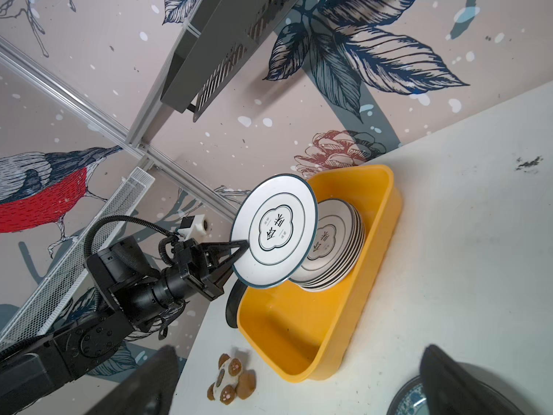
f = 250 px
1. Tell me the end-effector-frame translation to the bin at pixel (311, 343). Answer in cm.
right: 2.3 centimeters; down: 28.4 centimeters; forward: 22.4 centimeters
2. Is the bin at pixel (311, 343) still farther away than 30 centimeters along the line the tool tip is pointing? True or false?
false
